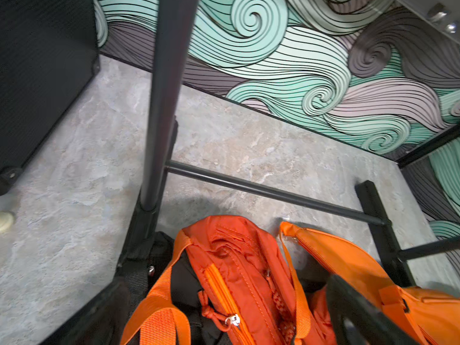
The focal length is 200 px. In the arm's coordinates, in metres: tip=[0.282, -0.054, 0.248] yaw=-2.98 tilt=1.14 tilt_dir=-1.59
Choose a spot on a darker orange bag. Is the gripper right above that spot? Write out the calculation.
Darker orange bag: pixel (235, 265)
Going straight down, the gripper lands at: (170, 308)
Offset right in the image: about 0.083 m
Offset up in the image: about 0.049 m
Image right, in the arm's axes = (cos(yaw), sin(yaw)) = (cos(-2.98), sin(-2.98)) = (-0.987, -0.161)
Image up, in the arm's axes = (-sin(yaw), cos(yaw)) = (0.161, -0.987)
Move = offset right * image right + offset up * image up = 0.083 * (-0.987, -0.161) + 0.049 * (0.161, -0.987) = (-0.074, -0.062) m
New position = tip + move = (0.282, -0.054) + (-0.074, -0.062) = (0.208, -0.116) m
Length of the move = sqrt((-0.074)^2 + (-0.062)^2) = 0.097 m
Lined up (within 0.02 m)? 0.097 >= 0.02, so no
